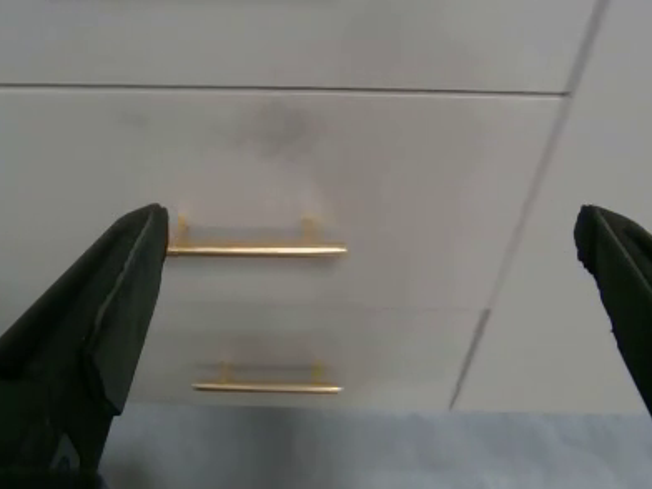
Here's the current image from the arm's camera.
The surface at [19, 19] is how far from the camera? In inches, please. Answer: 11.7 inches
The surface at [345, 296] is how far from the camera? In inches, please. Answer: 19.2 inches
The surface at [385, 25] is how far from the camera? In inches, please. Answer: 11.6 inches
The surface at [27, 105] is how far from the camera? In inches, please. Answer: 13.5 inches
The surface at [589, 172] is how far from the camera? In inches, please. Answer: 14.6 inches
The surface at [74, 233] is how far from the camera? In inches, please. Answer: 17.7 inches
